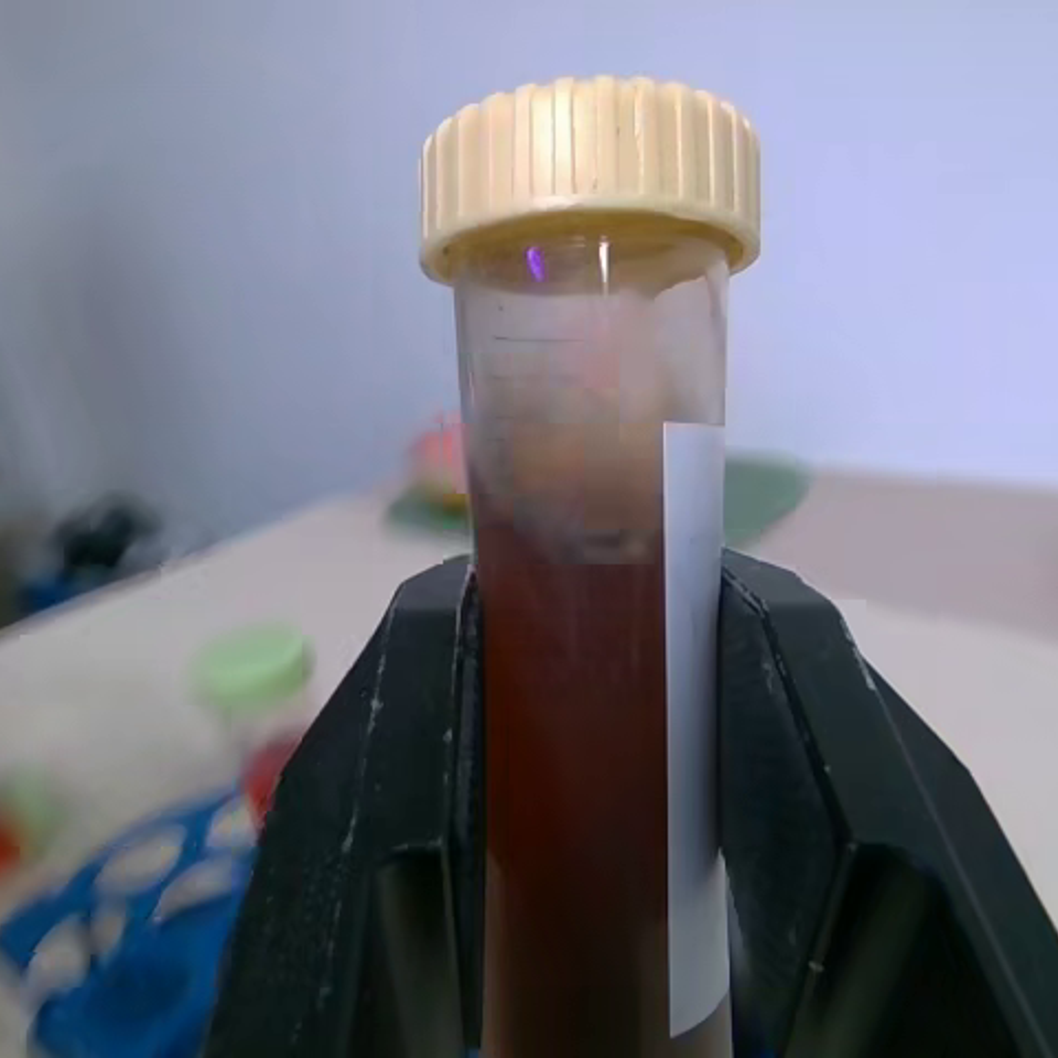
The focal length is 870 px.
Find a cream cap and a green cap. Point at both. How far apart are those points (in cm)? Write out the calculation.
Cream cap: pixel (594, 144), depth ≈ 7.0 cm
Green cap: pixel (252, 671), depth ≈ 25.6 cm
Gap across the image ≈ 11.0 cm
Depth gap = 25.6 - 7.0 = 18.6 cm
Total distance = sqrt(gap across the image^2 + depth gap^2) = sqrt(11.0^2 + 18.6^2) = 21.6 cm
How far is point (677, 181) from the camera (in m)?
0.07
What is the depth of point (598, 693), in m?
0.08
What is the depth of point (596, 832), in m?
0.08
